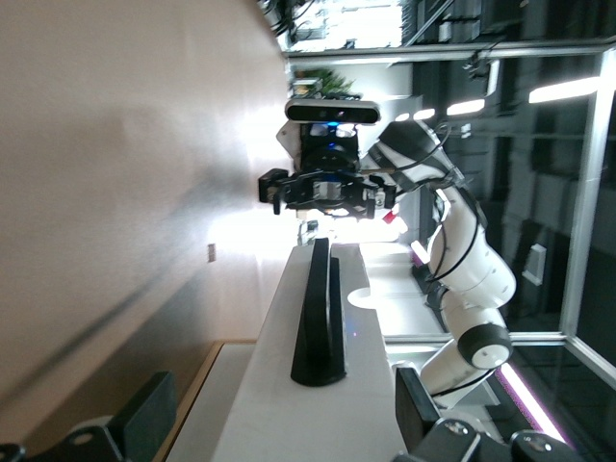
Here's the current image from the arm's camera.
[request] Gripper pointing at the handle at 318,307 with under 30 millimetres of offset from its axis?
[reply] Yes.
[request] Along the approach direction, how far is the handle at 318,307 past the fingertips in mm? A rough figure will do.
[reply] 78 millimetres.
